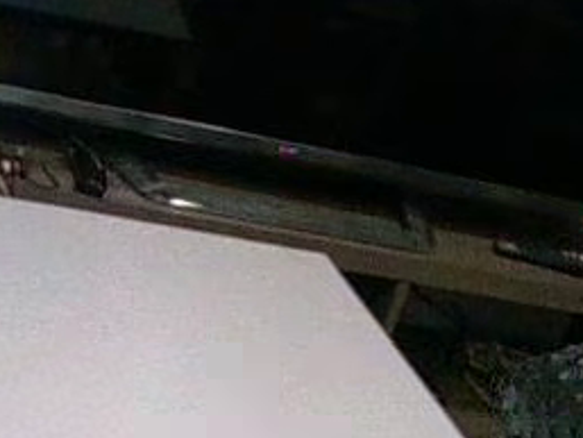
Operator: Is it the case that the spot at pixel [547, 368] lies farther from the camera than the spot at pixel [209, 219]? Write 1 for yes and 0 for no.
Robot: 0
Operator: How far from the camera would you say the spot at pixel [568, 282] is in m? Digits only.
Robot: 1.288
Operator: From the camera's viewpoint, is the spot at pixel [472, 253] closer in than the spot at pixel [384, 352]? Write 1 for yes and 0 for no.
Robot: 0
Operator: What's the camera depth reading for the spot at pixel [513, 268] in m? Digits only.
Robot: 1.272
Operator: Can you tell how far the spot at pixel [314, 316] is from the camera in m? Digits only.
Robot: 0.639
